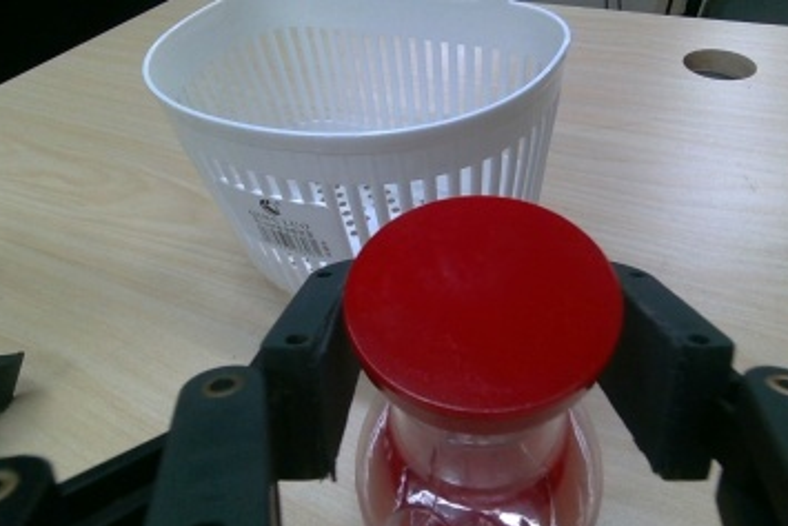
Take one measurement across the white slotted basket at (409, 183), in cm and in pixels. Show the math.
Real size ≈ 14.2 cm
Edges: (198, 168), (567, 27)
Size in pixels = √((567 − 198)² + (168 − 27)²) = 395 px
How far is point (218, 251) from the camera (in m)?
0.253
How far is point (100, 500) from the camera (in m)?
0.062
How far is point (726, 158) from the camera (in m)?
0.280
